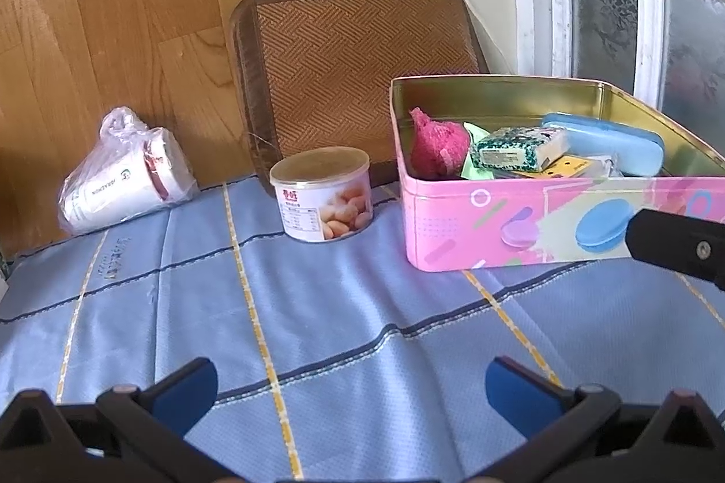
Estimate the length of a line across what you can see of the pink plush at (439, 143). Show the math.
True size ≈ 5.3 cm
Endpoints: (413, 143), (469, 143)
Apparent size = 469 - 413 = 56 px
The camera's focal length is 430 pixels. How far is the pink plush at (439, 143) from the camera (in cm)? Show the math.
Distance = focal length · true size / apparent size = 430 · 5.3 / 56 = 40.7 cm
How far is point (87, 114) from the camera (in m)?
0.454
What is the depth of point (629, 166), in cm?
37.7
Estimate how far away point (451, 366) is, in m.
0.234
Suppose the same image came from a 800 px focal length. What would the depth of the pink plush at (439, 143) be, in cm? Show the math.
Distance = focal length · true size / apparent size = 800 · 5.3 / 56 = 75.7 cm
